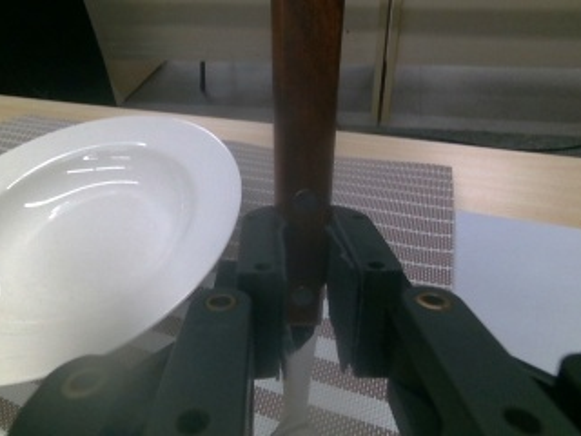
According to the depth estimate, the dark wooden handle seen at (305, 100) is 3.0 inches from the camera.
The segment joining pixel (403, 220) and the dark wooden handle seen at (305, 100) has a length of 7.6 inches.
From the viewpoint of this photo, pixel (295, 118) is 3.1 inches away.
